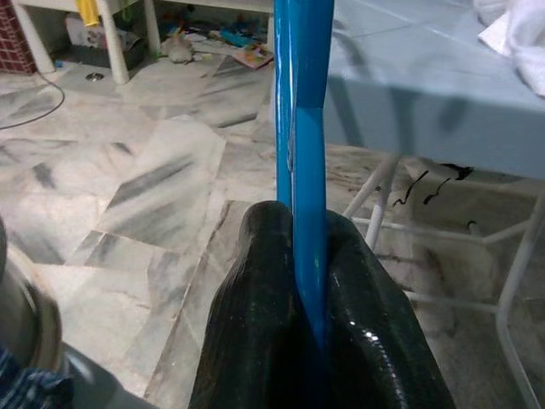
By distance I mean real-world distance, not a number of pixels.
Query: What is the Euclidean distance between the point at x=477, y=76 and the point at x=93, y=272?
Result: 100.5 centimeters
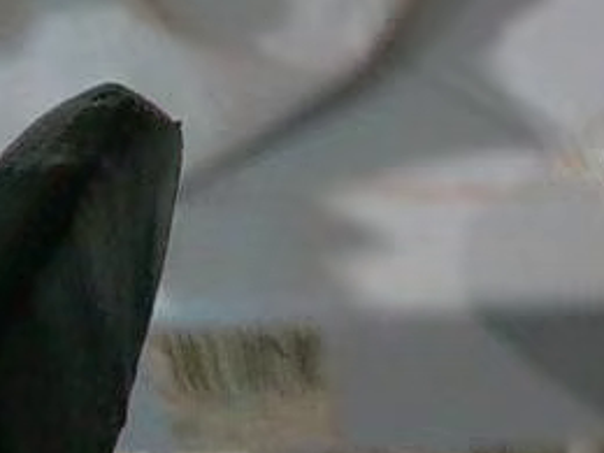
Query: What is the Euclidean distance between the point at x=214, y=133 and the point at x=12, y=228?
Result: 10.6 centimeters
